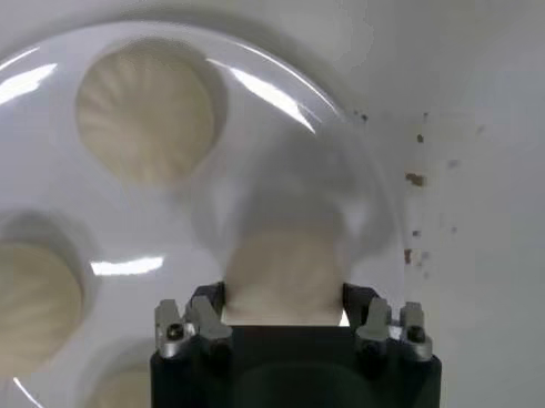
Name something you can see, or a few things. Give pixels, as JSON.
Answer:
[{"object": "steamed baozi", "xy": [279, 272]}]

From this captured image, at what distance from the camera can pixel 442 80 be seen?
0.862 feet

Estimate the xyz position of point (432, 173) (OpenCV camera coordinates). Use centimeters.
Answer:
(11.6, -2.2, 26.6)

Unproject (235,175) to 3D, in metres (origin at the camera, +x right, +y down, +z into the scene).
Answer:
(-0.025, -0.019, 0.250)

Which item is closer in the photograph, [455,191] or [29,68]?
[29,68]

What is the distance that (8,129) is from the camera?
8.79 inches

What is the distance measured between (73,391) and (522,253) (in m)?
0.343

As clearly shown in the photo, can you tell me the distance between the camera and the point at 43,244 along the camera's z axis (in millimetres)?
239

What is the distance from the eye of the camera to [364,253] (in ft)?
0.852

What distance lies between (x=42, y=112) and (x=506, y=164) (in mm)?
325

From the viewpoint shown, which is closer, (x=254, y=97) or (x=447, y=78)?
(x=254, y=97)

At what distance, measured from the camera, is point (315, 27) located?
0.251 meters

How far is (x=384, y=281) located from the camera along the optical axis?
261 mm

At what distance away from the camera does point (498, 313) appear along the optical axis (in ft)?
0.917

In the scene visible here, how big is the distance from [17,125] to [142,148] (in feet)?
0.262

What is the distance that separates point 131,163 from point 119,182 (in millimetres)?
21

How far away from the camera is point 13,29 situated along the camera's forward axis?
23.3 centimetres

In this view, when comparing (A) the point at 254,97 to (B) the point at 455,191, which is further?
(B) the point at 455,191
